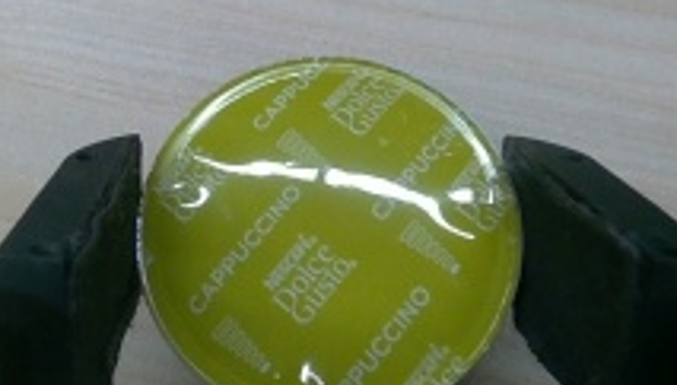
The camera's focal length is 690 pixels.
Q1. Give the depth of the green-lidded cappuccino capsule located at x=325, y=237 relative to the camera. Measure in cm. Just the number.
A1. 8.2

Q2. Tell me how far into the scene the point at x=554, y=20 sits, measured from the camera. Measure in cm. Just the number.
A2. 14.9

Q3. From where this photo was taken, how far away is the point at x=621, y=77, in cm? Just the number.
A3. 14.5

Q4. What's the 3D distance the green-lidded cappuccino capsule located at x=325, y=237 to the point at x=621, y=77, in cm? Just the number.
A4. 9.1

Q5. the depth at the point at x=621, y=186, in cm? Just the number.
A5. 8.2

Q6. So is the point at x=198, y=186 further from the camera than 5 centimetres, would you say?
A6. Yes.

